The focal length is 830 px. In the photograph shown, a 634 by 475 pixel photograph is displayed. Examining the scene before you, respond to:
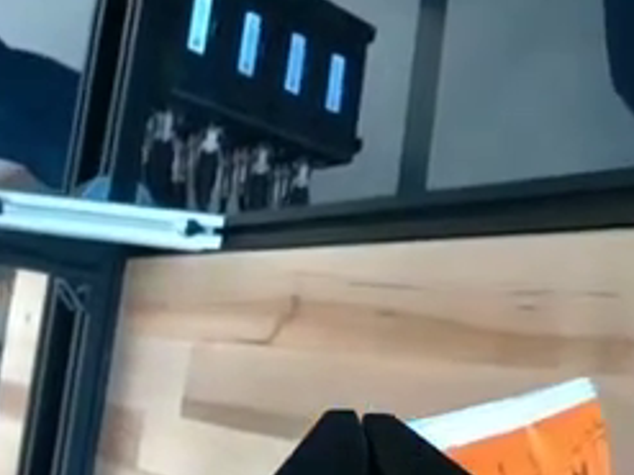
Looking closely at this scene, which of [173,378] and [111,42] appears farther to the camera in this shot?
[111,42]

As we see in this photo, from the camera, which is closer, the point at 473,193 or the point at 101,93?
the point at 473,193

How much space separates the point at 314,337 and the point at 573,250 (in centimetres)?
14.3

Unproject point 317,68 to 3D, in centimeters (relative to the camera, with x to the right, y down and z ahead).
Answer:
(-0.1, -13.2, 67.3)

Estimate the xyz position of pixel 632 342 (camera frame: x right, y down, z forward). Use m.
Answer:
(0.107, 0.036, 0.281)

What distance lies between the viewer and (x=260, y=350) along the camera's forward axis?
43.3 centimetres

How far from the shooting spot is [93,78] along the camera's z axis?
638 millimetres

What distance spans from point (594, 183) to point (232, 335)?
222 millimetres

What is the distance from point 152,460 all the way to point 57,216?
15.6cm

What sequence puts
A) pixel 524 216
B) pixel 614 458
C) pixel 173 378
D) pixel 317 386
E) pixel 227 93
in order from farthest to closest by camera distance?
pixel 227 93
pixel 173 378
pixel 317 386
pixel 524 216
pixel 614 458

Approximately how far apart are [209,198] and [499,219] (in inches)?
12.85

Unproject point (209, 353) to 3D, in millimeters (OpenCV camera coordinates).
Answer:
(-62, 66, 470)

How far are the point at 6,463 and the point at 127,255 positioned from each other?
0.686 feet

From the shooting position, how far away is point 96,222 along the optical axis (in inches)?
19.35

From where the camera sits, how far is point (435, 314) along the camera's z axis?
35.0 centimetres

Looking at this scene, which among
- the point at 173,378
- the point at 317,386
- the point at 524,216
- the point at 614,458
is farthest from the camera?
the point at 173,378

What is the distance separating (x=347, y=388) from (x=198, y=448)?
121 millimetres

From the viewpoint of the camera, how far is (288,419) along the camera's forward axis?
404mm

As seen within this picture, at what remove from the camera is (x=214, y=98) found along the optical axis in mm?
617

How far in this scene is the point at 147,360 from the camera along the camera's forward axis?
1.699ft

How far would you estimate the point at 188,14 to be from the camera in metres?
0.617

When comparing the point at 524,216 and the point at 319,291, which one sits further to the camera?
the point at 319,291

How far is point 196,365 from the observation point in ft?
1.561
